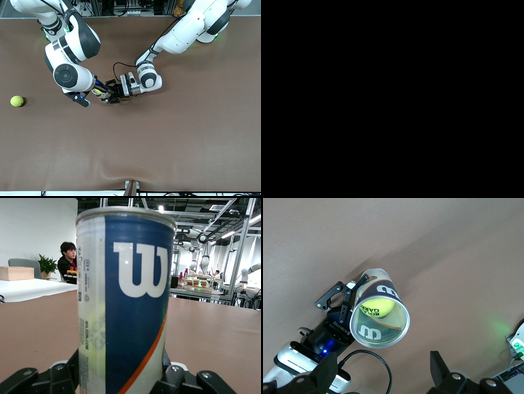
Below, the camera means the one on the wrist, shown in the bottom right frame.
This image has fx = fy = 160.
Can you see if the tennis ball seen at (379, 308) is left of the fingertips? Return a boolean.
True

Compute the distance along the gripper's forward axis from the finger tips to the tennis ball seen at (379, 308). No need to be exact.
Around 0.09 metres to go.

